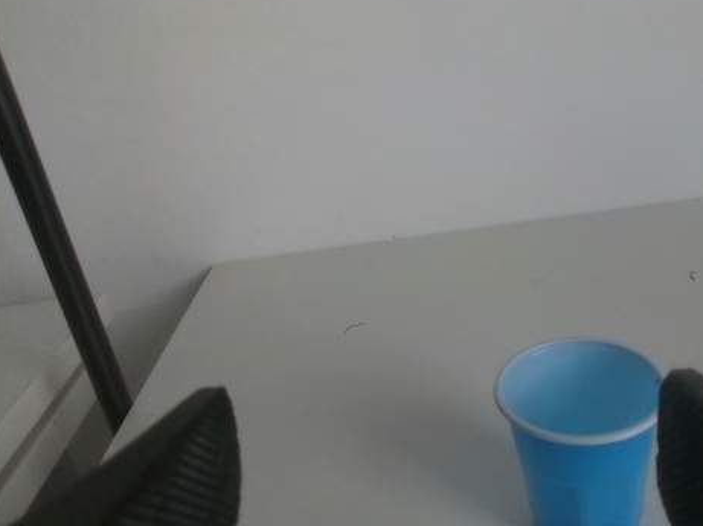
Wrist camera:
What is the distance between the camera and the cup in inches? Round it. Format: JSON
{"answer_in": 14}
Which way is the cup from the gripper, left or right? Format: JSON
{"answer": "right"}
